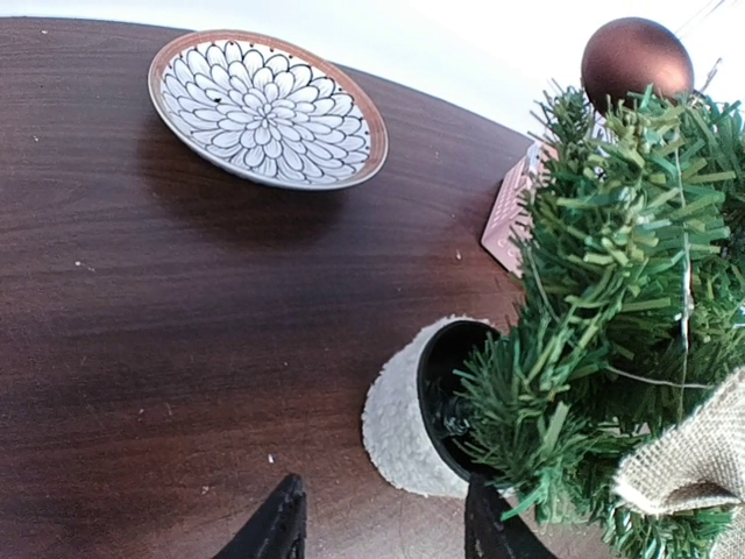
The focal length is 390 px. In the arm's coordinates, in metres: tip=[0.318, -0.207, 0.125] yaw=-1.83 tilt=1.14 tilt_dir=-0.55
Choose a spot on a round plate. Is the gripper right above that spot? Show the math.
Round plate: pixel (264, 110)
Where the gripper would land: (266, 508)
Gap right in the image ≈ -0.065 m
Gap up in the image ≈ 0.290 m
Image right, in the arm's axes = (cos(yaw), sin(yaw)) = (cos(-1.83), sin(-1.83)) = (-0.256, -0.967)
Image up, in the arm's axes = (-sin(yaw), cos(yaw)) = (0.967, -0.256)
Move = gap right · image right + gap up · image up = -0.065 · (-0.256, -0.967) + 0.290 · (0.967, -0.256) = (0.297, -0.011) m
Target = tip + move = (0.318, -0.207) + (0.297, -0.011) = (0.615, -0.218) m
Distance to move = √(0.297² + (-0.011)²) = 0.297 m
Lined up (within 0.02 m)? 0.297 ≥ 0.02, so no
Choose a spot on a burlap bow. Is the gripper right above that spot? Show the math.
Burlap bow: pixel (692, 468)
Where the gripper would land: (266, 508)
Gap right in the image ≈ 0.042 m
Gap up in the image ≈ -0.006 m (as if seen from straight overhead; perspective puts the point's pixel above the landing spot)
Image right, in the arm's axes = (cos(yaw), sin(yaw)) = (cos(-1.83), sin(-1.83)) = (-0.256, -0.967)
Image up, in the arm's axes = (-sin(yaw), cos(yaw)) = (0.967, -0.256)
Move = gap right · image right + gap up · image up = 0.042 · (-0.256, -0.967) + (-0.006) · (0.967, -0.256) = (-0.017, -0.039) m
Target = tip + move = (0.318, -0.207) + (-0.017, -0.039) = (0.301, -0.246) m
Distance to move = √((-0.017)² + (-0.039)²) = 0.043 m
Lined up (within 0.02 m)? 0.043 ≥ 0.02, so no
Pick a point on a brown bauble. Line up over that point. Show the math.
Brown bauble: pixel (632, 55)
Where the gripper would land: (266, 508)
Gap right in the image ≈ 0.037 m
Gap up in the image ≈ 0.118 m
Image right, in the arm's axes = (cos(yaw), sin(yaw)) = (cos(-1.83), sin(-1.83)) = (-0.256, -0.967)
Image up, in the arm's axes = (-sin(yaw), cos(yaw)) = (0.967, -0.256)
Move = gap right · image right + gap up · image up = 0.037 · (-0.256, -0.967) + 0.118 · (0.967, -0.256) = (0.105, -0.066) m
Target = tip + move = (0.318, -0.207) + (0.105, -0.066) = (0.423, -0.273) m
Distance to move = √(0.105² + (-0.066)²) = 0.124 m
Lined up before the move (within 0.02 m)? 0.124 ≥ 0.02, so no
